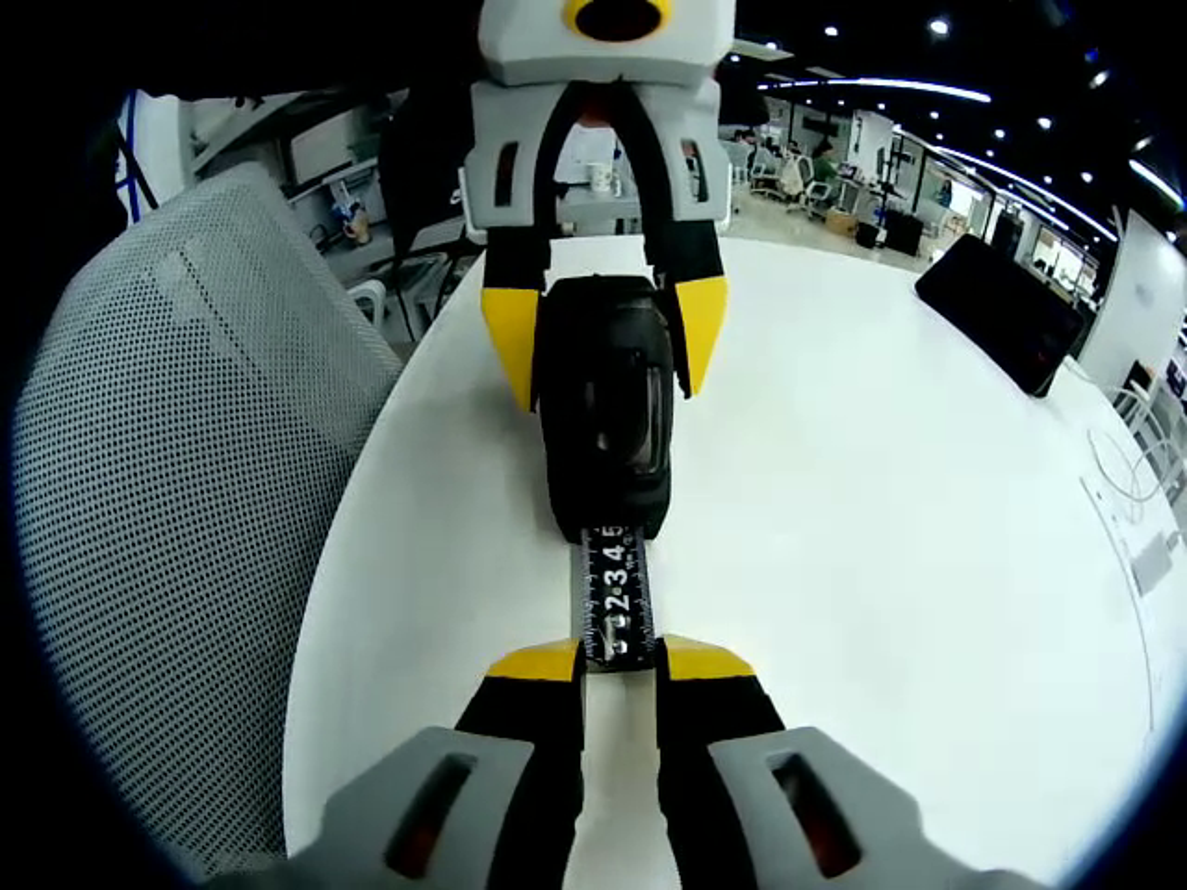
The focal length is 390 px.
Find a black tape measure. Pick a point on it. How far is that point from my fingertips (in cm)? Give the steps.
Where the fingertips would meet: pixel (619, 634), depth: about 12.5 cm
Black tape measure: pixel (616, 610), depth: about 12.2 cm
Ahead = object depth - fingertip depth = 12.2 - 12.5 = -0.3 cm
Right of the fingertips: about -0.1 cm
Down from the fingertips: about -1.1 cm
Total distance = sqrt(ahead^2 + right^2 + down^2) = sqrt((-0.3)^2 + (-0.1)^2 + (-1.1)^2) = 1.1 cm
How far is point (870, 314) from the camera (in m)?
0.315
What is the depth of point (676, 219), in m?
0.122
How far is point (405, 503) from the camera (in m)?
0.171
